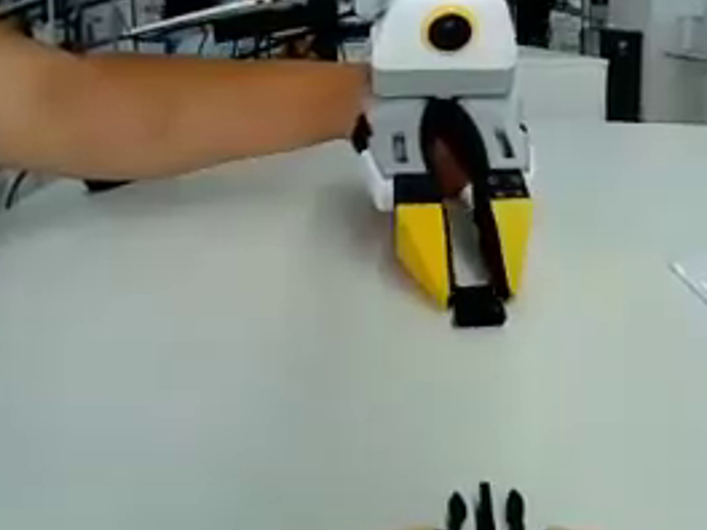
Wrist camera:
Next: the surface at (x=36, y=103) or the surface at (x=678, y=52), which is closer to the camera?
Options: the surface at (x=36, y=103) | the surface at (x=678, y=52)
the surface at (x=36, y=103)
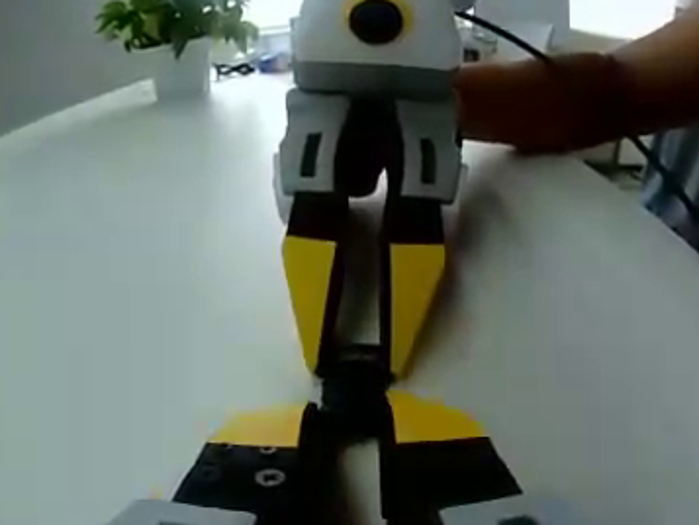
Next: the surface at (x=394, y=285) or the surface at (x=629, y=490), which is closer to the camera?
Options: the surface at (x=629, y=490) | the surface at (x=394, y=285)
the surface at (x=629, y=490)
